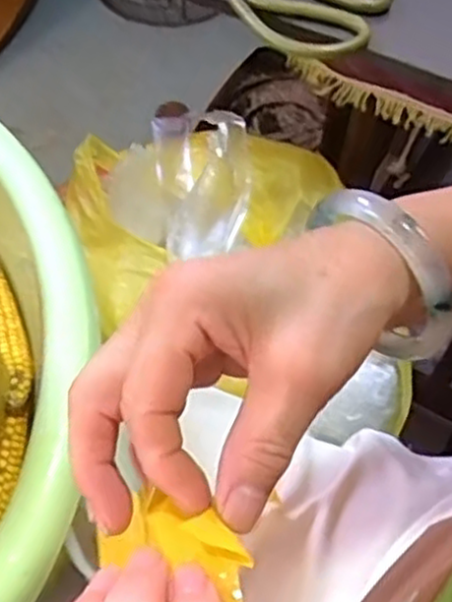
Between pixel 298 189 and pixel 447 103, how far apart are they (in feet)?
0.458

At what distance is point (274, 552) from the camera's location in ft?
1.479

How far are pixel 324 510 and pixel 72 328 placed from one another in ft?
0.624

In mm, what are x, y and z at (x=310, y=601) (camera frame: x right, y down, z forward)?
(51, 182, 447)

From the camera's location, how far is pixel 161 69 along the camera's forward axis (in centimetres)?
153.1

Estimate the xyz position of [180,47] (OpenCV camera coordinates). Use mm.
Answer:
(-95, -530, 1519)

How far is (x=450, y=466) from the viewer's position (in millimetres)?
519

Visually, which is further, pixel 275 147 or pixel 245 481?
pixel 275 147

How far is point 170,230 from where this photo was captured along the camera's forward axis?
0.639 metres

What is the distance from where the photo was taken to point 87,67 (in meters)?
1.597

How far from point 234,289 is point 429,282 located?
0.074 metres

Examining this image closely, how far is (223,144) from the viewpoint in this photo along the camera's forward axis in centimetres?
61.2

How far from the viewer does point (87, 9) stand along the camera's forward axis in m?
1.643

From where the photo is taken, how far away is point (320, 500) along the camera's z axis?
17.96 inches

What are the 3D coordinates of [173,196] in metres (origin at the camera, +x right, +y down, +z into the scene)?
(-0.048, -0.097, 0.670)

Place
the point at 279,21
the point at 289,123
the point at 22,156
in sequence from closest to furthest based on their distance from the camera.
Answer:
the point at 22,156, the point at 279,21, the point at 289,123

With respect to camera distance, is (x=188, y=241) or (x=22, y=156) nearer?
(x=22, y=156)

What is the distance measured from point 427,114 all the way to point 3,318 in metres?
0.386

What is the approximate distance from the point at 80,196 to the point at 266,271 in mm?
475

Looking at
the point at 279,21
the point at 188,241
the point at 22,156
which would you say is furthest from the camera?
the point at 188,241

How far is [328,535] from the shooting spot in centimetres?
44.9

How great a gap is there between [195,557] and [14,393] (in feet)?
1.070

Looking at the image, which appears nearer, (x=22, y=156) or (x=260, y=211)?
(x=22, y=156)
